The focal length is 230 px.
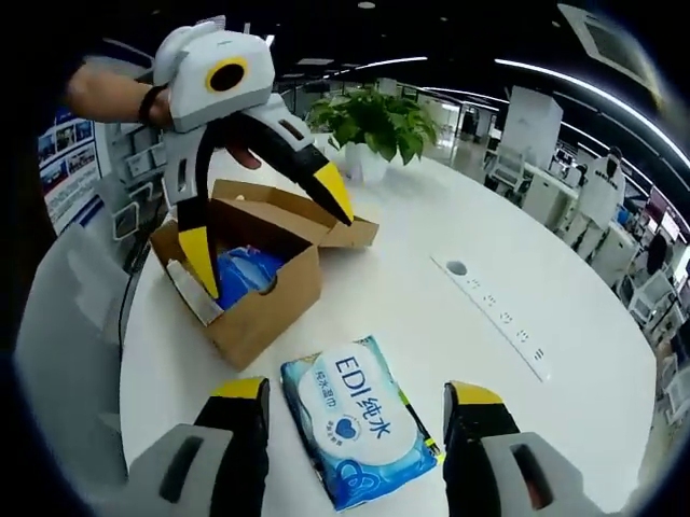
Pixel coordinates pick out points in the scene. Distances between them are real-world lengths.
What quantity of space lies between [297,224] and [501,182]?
10.563 feet

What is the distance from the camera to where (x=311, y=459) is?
0.164 m

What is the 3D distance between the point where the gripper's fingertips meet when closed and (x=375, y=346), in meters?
0.092

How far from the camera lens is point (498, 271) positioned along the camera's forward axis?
393 millimetres

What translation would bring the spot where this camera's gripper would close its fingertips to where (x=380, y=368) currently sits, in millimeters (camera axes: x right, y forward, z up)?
(8, 55, -22)

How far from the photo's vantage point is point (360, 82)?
4741mm

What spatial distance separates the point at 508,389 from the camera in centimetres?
21.9

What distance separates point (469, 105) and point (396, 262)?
668.4 cm

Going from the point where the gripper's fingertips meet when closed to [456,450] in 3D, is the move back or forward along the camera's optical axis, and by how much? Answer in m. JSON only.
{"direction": "back", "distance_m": 0.069}

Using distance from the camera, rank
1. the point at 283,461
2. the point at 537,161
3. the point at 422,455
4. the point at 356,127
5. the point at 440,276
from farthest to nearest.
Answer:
1. the point at 537,161
2. the point at 356,127
3. the point at 440,276
4. the point at 283,461
5. the point at 422,455

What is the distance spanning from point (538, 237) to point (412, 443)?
71.9cm

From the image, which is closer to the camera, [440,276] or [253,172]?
[440,276]

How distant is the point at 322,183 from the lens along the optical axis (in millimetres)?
152

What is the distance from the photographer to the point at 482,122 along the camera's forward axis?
425.6 cm

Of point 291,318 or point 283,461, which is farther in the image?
point 291,318

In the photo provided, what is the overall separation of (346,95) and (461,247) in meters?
0.489

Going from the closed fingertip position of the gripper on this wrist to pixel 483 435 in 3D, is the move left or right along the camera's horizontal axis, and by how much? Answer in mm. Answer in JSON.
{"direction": "right", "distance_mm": 31}

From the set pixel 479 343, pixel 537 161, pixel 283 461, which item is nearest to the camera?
pixel 283 461

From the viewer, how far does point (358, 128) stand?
500mm

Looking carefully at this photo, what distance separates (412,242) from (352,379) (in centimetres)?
32.6

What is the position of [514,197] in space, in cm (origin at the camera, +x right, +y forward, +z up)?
(218.6, 246.6, 111.4)

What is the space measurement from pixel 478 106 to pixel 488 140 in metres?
1.279

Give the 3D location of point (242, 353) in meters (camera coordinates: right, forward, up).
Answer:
(-0.124, 0.215, -0.082)

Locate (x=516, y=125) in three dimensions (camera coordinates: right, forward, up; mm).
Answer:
(3638, 3335, 3475)

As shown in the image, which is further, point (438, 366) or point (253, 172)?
point (253, 172)

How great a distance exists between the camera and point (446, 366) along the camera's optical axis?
0.248 metres

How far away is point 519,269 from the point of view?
0.406m
